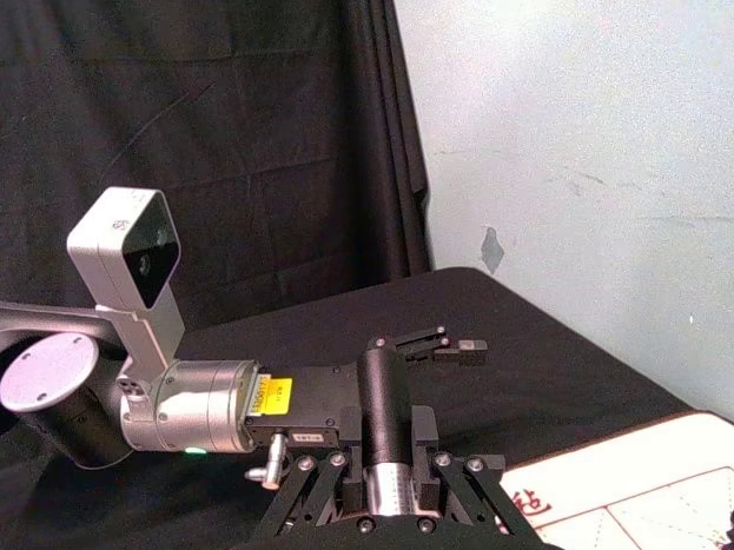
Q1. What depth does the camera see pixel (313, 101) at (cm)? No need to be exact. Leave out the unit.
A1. 84

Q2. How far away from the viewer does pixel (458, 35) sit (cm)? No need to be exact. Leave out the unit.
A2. 64

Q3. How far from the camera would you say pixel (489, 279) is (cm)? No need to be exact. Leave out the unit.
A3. 72

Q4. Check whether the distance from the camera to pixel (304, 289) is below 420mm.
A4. no

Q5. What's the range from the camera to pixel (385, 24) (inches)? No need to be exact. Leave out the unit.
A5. 32

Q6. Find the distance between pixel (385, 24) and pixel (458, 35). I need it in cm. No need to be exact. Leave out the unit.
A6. 23

